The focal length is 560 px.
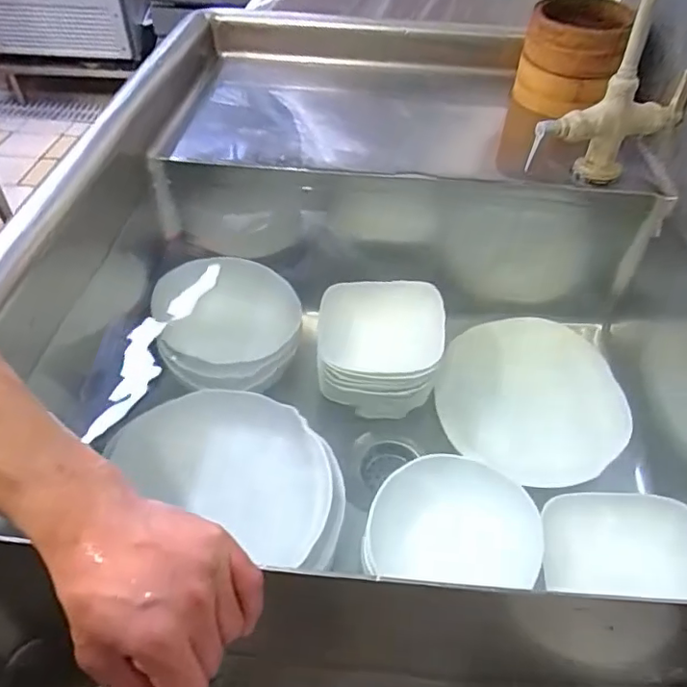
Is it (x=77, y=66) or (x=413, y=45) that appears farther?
(x=77, y=66)

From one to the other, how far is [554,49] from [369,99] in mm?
283

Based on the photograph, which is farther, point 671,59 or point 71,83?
point 71,83

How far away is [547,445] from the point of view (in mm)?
671

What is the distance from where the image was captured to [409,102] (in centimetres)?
87.1

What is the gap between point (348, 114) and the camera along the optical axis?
2.888 ft

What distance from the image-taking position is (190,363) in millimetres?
628

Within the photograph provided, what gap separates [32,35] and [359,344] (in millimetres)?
2374

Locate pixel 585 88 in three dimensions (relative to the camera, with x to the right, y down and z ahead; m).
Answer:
(0.321, -0.339, 0.729)

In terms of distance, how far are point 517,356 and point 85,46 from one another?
228.6 cm

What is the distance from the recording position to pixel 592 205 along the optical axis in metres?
0.645

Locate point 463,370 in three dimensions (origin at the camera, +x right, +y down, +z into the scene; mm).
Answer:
(147, 33, 686)

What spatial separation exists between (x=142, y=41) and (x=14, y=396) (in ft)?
7.396

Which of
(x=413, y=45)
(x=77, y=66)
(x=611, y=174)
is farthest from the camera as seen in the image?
(x=77, y=66)

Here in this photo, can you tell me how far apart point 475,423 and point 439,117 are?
19.06 inches

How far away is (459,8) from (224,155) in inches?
23.64

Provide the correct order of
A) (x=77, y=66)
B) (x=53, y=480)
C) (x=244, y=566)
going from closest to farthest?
1. (x=53, y=480)
2. (x=244, y=566)
3. (x=77, y=66)

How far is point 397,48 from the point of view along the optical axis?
83.8 cm

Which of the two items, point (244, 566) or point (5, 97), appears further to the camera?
point (5, 97)

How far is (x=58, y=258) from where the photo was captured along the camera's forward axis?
0.649m

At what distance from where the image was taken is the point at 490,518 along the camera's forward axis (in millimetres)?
503

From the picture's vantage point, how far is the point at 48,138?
2.187 meters

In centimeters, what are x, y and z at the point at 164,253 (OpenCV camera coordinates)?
(-21.5, -10.8, 67.7)
